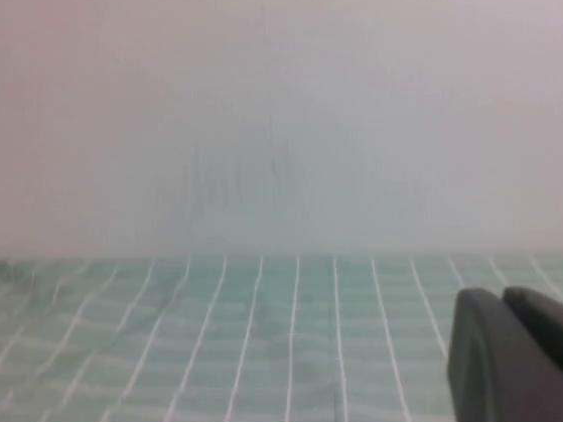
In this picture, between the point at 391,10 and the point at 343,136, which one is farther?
the point at 343,136

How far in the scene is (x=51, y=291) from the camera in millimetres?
737

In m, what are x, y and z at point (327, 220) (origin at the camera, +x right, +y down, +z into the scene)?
(0.061, 0.012, 0.797)

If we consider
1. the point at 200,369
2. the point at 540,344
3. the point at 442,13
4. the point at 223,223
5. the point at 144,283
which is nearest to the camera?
the point at 540,344

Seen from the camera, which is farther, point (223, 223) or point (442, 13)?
point (223, 223)

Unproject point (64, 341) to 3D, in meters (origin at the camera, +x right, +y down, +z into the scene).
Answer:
(-0.221, 0.134, 0.617)

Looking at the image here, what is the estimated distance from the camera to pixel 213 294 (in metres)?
0.71

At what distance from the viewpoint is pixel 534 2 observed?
69.1cm

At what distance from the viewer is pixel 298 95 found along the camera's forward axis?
2.438 feet

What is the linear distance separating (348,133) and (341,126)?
0.042 feet

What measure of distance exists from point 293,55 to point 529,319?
666 millimetres

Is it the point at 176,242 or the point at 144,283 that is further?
the point at 176,242

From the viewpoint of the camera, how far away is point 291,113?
2.466 ft

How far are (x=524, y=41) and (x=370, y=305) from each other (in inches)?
13.66

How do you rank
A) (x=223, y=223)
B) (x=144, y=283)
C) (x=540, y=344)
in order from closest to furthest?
(x=540, y=344), (x=144, y=283), (x=223, y=223)

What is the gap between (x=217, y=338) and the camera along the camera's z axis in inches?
24.01

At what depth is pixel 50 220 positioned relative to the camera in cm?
83.1

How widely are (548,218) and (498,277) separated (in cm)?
11.9

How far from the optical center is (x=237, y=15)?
2.346 feet

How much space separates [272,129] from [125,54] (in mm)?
201

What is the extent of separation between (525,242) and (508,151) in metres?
0.12

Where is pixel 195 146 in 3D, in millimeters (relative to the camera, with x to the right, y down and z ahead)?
(-110, -83, 777)

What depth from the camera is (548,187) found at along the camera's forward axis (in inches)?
30.13
